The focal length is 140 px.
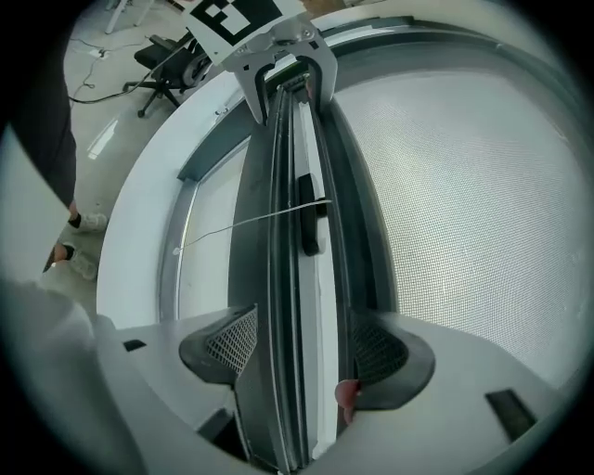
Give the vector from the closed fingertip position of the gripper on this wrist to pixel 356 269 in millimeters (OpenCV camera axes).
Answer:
(53, -27, 1)

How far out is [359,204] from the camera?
4.56 inches

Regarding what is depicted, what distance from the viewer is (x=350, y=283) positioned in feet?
0.352

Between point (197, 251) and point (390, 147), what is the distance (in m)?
0.654

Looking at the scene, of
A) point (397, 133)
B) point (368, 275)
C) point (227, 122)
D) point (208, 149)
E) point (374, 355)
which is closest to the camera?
point (374, 355)

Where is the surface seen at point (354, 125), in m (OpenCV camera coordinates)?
(0.106, -0.218, 0.220)

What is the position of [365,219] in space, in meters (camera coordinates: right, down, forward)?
(0.056, -0.016, 0.112)

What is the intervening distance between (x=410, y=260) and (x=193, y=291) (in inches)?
25.19

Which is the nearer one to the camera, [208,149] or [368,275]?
[368,275]

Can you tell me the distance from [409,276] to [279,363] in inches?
6.64

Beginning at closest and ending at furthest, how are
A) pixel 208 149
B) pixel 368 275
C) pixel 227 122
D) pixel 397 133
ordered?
pixel 368 275
pixel 397 133
pixel 227 122
pixel 208 149

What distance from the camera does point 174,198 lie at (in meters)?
0.533

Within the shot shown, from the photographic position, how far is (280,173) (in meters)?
0.181

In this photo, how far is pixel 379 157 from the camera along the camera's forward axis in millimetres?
183

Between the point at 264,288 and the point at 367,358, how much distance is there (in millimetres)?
108

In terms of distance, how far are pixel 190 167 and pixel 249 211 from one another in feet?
2.112

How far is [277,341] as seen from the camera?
0.120 metres

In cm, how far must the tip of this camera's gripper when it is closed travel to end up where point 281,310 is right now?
3.3

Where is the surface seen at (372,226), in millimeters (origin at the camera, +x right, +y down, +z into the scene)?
(61, -9, 108)

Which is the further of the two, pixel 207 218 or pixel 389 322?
pixel 207 218

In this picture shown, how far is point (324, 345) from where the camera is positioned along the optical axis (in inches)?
5.94

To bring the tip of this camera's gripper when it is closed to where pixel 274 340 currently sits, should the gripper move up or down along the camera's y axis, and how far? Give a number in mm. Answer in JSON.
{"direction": "down", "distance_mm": 52}

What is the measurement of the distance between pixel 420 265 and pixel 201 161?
0.803 m

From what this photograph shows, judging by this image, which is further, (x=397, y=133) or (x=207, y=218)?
(x=207, y=218)

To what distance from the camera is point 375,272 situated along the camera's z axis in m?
0.101

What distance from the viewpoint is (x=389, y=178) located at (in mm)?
170

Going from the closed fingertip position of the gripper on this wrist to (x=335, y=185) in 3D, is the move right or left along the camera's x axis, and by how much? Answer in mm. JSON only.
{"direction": "right", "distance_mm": 42}
